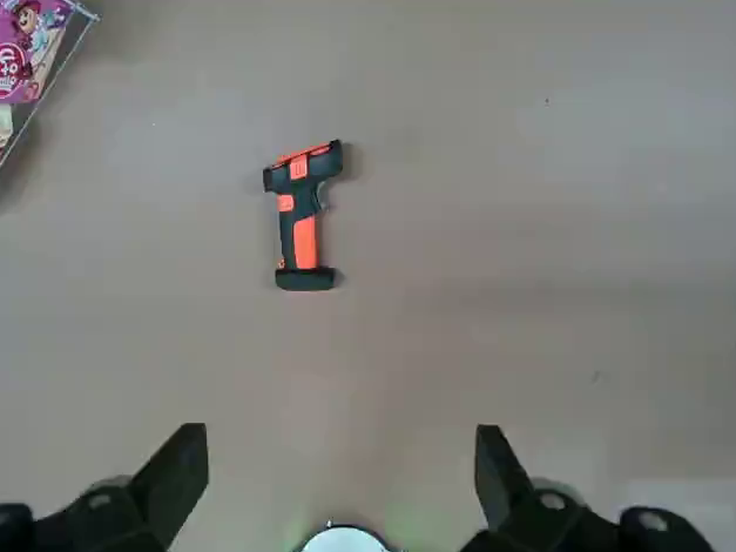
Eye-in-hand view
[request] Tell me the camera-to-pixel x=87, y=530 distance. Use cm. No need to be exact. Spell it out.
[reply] Nine centimetres.
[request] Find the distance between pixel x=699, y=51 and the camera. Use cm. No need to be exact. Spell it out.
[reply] Fifty-six centimetres.
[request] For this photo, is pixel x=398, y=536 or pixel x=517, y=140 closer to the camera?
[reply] Pixel x=517, y=140.
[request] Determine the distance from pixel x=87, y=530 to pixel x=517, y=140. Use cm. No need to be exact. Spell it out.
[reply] Sixty centimetres.
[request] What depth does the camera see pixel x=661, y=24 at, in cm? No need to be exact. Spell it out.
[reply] Fifty-five centimetres.
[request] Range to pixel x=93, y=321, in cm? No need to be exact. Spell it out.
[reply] Sixty-five centimetres.
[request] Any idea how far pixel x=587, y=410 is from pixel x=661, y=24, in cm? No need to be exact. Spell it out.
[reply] Fifty-two centimetres.
